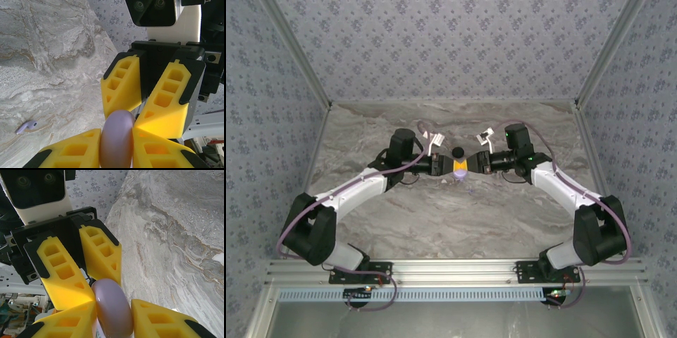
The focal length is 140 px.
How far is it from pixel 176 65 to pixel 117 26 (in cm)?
60.6

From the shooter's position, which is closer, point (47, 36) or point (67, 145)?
point (67, 145)

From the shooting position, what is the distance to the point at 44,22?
344 millimetres

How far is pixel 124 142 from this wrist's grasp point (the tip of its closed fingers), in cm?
1.3

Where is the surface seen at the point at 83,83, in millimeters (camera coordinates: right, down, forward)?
(-85, -2, 382)

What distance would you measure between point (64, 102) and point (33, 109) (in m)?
0.071

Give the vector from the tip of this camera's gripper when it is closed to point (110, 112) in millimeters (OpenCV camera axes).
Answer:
(-4, -12, 16)

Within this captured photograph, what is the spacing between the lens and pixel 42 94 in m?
0.278

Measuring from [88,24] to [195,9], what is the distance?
46.2cm

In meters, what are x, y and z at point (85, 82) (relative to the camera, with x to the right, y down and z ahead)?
(-0.081, -0.005, 0.390)

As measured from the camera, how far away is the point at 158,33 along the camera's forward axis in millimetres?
141

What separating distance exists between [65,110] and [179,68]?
0.882ft

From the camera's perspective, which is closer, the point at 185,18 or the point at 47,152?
the point at 47,152

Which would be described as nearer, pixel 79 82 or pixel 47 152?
pixel 47 152

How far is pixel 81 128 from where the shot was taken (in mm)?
327

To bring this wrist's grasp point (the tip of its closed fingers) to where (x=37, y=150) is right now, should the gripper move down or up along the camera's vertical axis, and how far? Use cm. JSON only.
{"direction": "down", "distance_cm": 8.0}

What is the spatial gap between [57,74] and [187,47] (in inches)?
11.15

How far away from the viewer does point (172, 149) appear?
64 mm

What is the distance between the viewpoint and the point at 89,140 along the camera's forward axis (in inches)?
2.86

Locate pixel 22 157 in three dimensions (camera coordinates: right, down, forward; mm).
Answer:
(-145, 117, 217)

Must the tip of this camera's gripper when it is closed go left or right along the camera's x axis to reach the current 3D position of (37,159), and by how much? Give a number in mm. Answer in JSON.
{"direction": "left", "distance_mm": 33}

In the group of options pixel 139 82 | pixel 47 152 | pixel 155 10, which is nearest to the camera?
pixel 47 152

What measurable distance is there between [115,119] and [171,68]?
0.059 meters

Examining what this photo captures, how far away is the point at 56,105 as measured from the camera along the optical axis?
294mm

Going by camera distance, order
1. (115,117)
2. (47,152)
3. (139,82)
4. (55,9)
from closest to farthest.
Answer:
(47,152) < (115,117) < (139,82) < (55,9)

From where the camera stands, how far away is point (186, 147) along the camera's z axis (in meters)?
0.064

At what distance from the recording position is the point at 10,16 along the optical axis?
0.280 metres
